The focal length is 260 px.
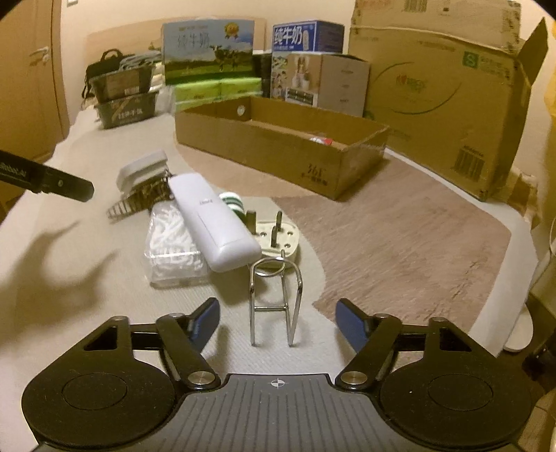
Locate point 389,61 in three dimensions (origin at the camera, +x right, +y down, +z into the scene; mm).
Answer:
(232, -373, 410)

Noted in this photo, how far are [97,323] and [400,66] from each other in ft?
2.01

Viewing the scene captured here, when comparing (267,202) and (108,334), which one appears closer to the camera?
(108,334)

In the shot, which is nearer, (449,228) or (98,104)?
(449,228)

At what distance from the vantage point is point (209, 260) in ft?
0.57

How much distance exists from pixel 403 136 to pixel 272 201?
0.35 metres

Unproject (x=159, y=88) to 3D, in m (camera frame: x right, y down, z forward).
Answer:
(-0.382, -0.490, 0.671)

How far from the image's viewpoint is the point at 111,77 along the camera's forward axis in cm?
50.8

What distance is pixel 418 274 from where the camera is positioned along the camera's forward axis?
0.731 ft

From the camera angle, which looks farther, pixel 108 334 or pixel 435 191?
pixel 435 191

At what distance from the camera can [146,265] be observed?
0.643 feet

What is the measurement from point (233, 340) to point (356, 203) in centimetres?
22.7

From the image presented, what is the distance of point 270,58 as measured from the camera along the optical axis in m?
0.70

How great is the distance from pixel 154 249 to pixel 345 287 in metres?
0.16

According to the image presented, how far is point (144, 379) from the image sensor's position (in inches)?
2.02

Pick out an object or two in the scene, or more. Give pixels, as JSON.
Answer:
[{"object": "wire rack", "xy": [276, 300]}]

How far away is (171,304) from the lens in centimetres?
18.6

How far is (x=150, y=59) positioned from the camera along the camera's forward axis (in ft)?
3.30
